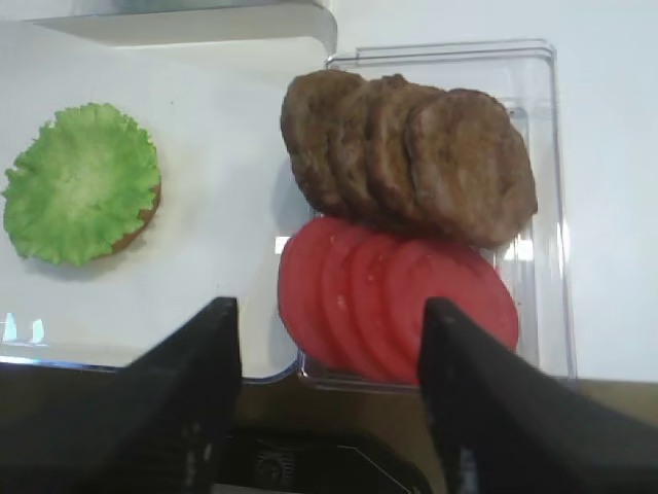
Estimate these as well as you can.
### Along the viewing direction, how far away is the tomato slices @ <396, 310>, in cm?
Maybe 25.2 cm.

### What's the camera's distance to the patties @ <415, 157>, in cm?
Roughly 25.8 cm from the viewpoint.

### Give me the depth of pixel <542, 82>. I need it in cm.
Approximately 32.8 cm.

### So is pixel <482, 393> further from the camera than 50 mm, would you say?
yes

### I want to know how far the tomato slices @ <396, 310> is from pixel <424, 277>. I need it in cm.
Looks like 2.8 cm.

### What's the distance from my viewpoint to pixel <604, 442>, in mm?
Pixel <604, 442> sits about 59 mm away.

